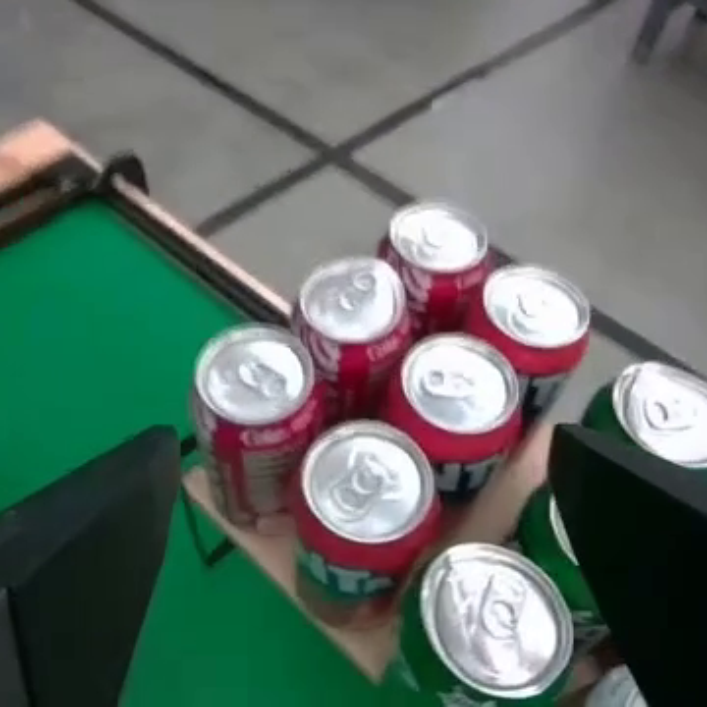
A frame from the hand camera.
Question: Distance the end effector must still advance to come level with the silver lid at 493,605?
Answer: 8.9 cm

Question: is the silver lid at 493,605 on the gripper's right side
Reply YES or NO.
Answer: YES

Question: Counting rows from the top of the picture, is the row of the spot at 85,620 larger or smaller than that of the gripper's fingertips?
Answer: larger

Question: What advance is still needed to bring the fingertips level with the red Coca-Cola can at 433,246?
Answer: 24.9 cm

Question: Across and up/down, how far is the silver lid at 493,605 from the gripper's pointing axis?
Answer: right by 5.3 cm; down by 11.4 cm

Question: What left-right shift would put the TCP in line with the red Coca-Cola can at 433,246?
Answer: right by 5.0 cm

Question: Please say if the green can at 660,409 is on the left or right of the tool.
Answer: right

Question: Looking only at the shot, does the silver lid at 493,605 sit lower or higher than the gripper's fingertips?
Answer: lower

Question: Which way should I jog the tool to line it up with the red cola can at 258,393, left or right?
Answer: left

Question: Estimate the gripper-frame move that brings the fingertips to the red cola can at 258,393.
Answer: left by 3.8 cm; down by 6.4 cm; forward by 16.6 cm

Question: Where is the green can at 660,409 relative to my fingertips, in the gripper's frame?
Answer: right by 14.2 cm; down by 6.9 cm; forward by 16.0 cm

